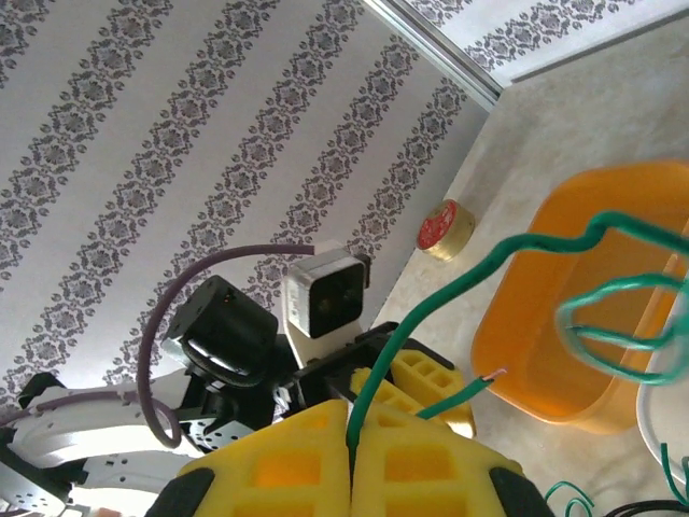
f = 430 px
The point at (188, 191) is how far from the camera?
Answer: 73.8 cm
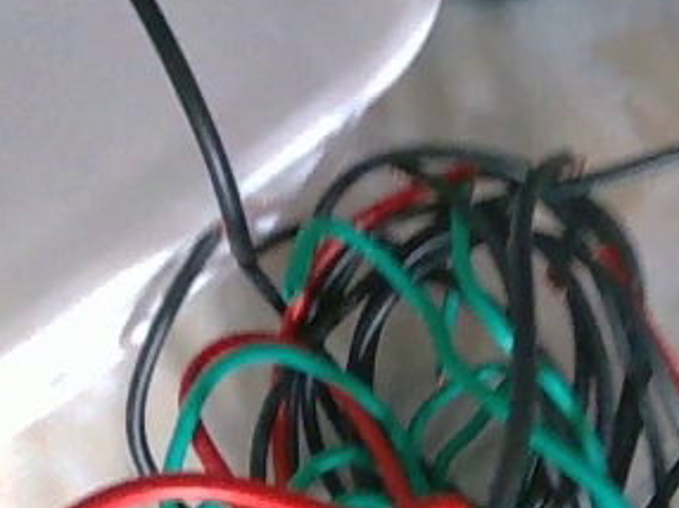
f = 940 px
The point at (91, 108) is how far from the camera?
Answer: 21.5 cm
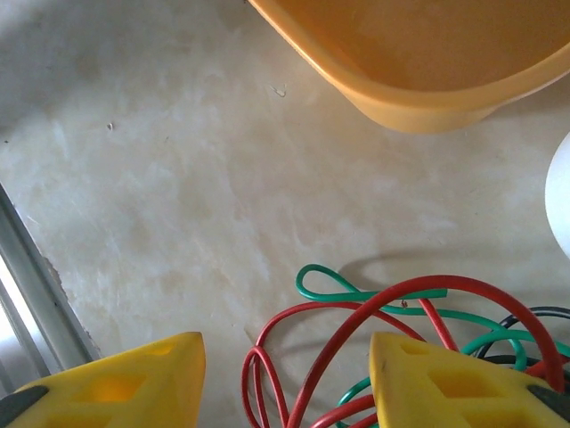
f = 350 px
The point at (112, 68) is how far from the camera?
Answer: 21.0 cm
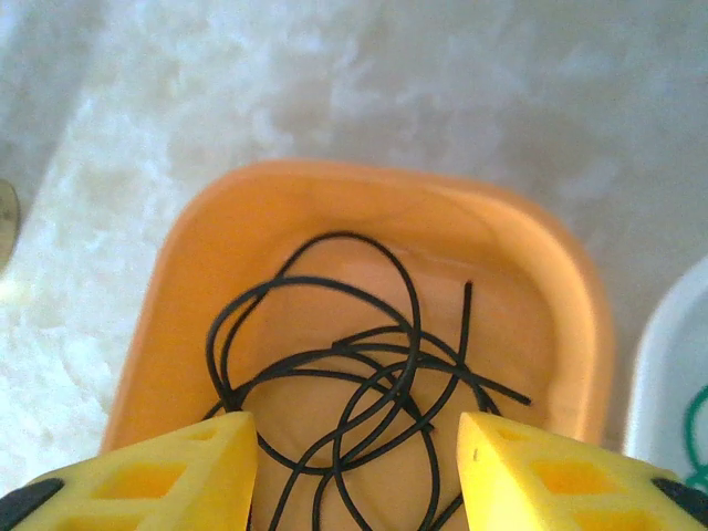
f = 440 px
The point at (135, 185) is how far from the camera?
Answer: 27.9 cm
